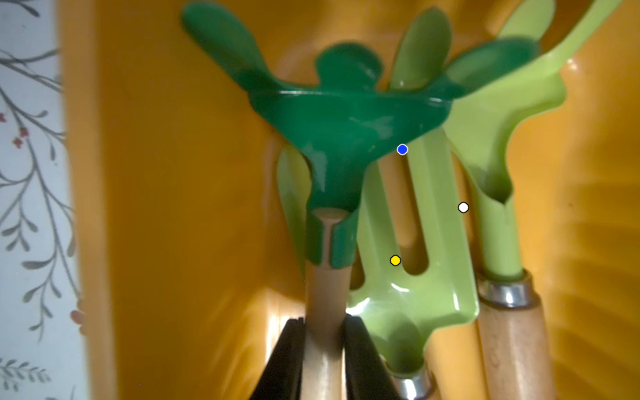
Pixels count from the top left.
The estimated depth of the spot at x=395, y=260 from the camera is 4 inches.
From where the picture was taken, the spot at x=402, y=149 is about 4 inches away.
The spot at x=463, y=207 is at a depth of 4 inches.
